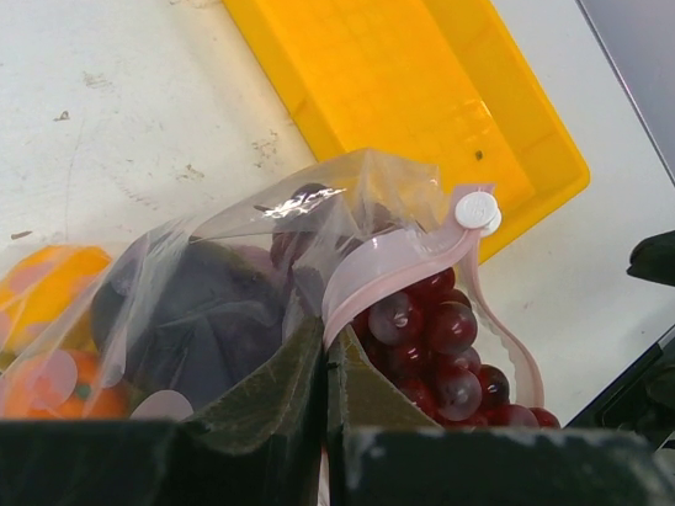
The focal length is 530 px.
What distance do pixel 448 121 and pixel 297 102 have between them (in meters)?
0.18

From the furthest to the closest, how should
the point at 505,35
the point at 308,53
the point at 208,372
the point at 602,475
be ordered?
the point at 505,35
the point at 308,53
the point at 208,372
the point at 602,475

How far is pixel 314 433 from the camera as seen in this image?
10.9cm

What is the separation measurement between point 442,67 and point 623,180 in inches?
10.98

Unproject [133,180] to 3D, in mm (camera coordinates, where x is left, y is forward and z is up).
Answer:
(149, 394, 53)

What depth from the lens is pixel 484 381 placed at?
214 mm

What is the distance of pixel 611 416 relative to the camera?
1.719ft

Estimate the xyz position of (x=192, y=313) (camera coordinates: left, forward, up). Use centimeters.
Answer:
(5.7, 21.1, -2.4)

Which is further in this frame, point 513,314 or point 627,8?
point 627,8

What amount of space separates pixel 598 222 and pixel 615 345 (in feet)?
0.46

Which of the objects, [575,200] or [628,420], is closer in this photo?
[628,420]

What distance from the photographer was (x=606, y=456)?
1.22 inches

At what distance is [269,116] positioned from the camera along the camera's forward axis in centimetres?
45.7

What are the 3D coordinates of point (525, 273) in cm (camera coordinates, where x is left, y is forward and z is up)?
(-19.0, 53.5, -2.1)

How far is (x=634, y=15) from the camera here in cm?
72.1

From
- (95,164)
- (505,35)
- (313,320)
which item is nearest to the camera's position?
(313,320)

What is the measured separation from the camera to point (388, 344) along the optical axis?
0.20 m

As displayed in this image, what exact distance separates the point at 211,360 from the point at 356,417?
0.14 metres

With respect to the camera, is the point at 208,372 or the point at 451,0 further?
the point at 451,0

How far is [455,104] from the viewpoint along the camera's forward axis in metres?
0.55

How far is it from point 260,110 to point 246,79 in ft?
0.10

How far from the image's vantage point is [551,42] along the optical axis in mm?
656

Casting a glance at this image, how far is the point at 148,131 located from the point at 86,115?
0.04 meters
